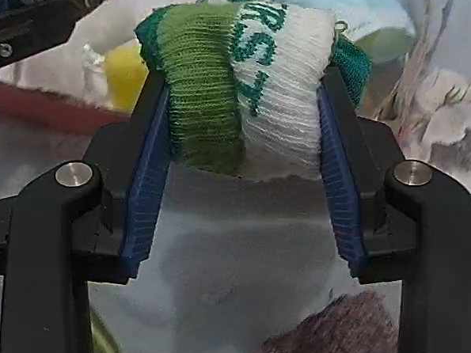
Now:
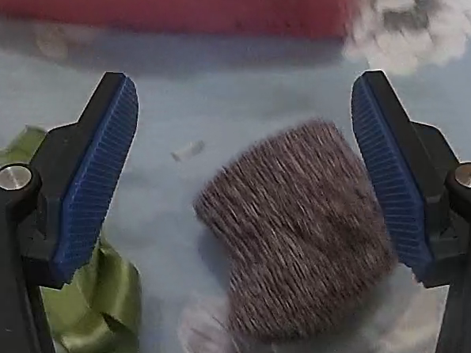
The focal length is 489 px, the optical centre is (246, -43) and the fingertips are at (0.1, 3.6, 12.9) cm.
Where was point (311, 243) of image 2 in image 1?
out of view
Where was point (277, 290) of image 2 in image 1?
out of view
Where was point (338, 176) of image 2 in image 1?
out of view
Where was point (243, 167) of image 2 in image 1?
out of view
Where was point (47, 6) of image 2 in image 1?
[62, 123]
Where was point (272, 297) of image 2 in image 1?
out of view
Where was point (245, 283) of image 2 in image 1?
out of view
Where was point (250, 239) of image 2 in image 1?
out of view
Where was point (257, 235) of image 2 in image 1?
out of view
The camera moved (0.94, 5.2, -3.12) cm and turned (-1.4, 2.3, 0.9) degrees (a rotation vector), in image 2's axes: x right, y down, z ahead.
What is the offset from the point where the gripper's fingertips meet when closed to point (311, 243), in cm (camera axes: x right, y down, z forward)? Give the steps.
Match in image 1: out of view, so can't triangulate
Estimated depth ≈ 13.2 cm
Right of the camera ≈ 2.0 cm
Down from the camera ≈ 8.9 cm
From the fingertips = (right, down, depth) − fingertips = (2.0, 8.9, 13.2) − (0.1, 3.6, 12.9) = (1.9, 5.3, 0.3) cm
Would closing now pinch that exact spot? no
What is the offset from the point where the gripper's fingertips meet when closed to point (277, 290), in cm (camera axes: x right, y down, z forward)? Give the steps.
Match in image 1: out of view, so can't triangulate
Estimated depth ≈ 12.4 cm
Right of the camera ≈ 1.0 cm
Down from the camera ≈ 10.2 cm
From the fingertips = (right, down, depth) − fingertips = (1.0, 10.2, 12.4) − (0.1, 3.6, 12.9) = (0.9, 6.6, -0.5) cm
Would closing now pinch that exact spot? no
